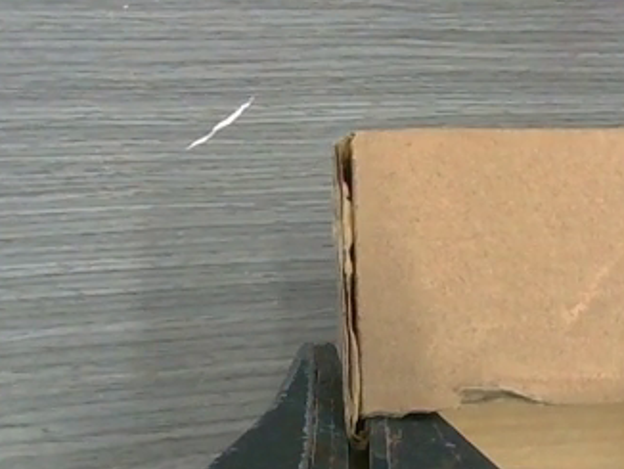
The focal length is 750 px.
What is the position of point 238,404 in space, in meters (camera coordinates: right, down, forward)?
(-0.019, 0.045, 0.198)

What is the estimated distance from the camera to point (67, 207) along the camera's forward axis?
21.5cm

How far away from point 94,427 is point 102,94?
0.318 feet

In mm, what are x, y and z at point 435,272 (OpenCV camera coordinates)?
(18, 6, 111)

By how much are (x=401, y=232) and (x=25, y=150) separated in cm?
14.4

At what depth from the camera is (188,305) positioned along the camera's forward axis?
0.207m

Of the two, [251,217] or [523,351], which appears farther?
[251,217]

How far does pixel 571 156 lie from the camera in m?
0.120

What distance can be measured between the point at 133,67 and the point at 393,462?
17.6 cm

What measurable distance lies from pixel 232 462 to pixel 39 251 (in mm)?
138

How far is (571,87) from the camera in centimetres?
24.2

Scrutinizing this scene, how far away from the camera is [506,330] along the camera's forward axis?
4.20 inches

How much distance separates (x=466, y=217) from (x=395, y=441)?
3.8cm

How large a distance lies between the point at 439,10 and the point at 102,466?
0.567 feet

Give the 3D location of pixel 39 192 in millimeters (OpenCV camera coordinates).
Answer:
(-75, -11, 216)

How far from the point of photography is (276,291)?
0.210 meters

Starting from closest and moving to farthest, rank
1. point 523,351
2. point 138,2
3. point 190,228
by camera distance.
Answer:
point 523,351 → point 190,228 → point 138,2

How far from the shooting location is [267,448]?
0.093m

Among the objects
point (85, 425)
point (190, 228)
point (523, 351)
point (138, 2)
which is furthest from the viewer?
point (138, 2)

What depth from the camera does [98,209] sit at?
21.5 centimetres

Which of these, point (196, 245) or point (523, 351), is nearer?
point (523, 351)

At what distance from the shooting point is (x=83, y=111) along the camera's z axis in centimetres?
22.6

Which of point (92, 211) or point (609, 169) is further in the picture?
point (92, 211)
